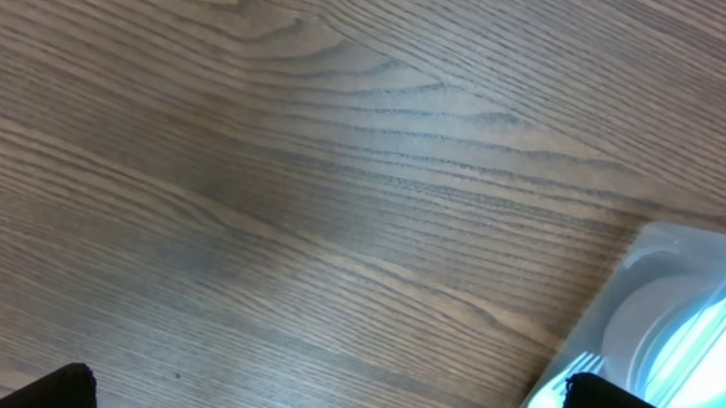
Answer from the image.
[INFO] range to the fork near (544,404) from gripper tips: 30.2 centimetres.
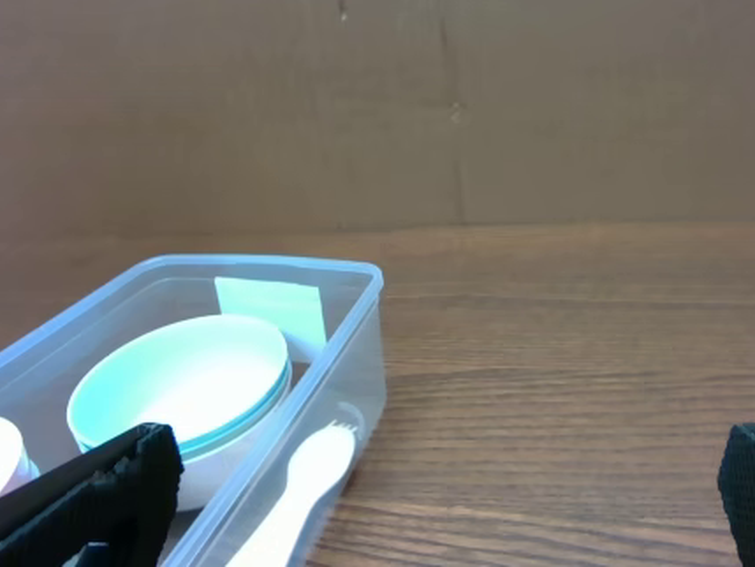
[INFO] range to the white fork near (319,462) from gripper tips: 25.7 centimetres.
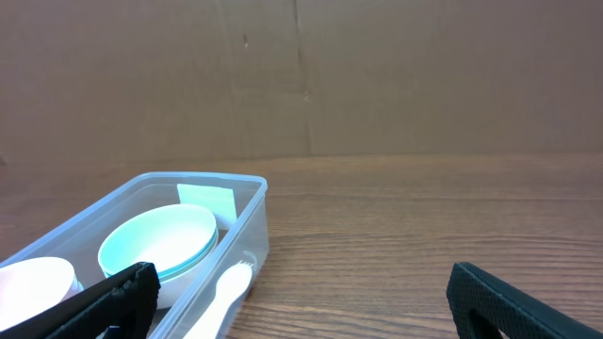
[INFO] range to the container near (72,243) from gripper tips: 31.5 centimetres.
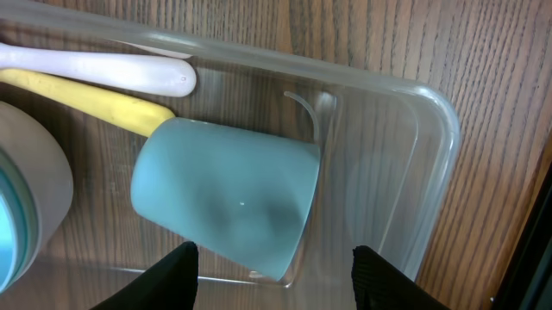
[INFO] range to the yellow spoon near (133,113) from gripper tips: 12.7 centimetres.
